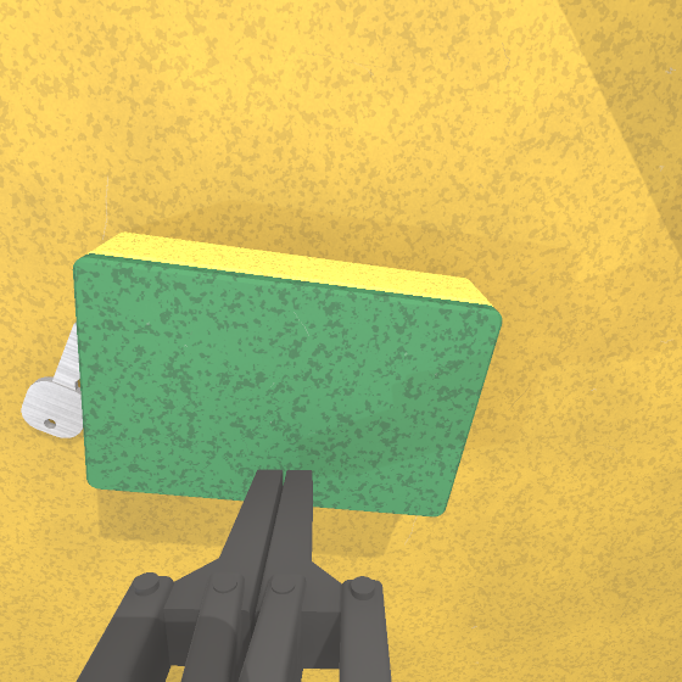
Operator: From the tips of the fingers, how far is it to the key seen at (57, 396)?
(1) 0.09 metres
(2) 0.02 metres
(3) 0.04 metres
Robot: 1
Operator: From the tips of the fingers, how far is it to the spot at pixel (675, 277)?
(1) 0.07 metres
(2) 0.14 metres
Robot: 2
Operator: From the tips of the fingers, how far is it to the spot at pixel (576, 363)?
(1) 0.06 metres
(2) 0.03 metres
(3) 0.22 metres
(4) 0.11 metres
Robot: 4
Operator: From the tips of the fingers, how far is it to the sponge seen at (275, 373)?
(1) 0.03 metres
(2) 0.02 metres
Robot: 1
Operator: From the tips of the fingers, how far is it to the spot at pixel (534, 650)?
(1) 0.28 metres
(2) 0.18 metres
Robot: 2
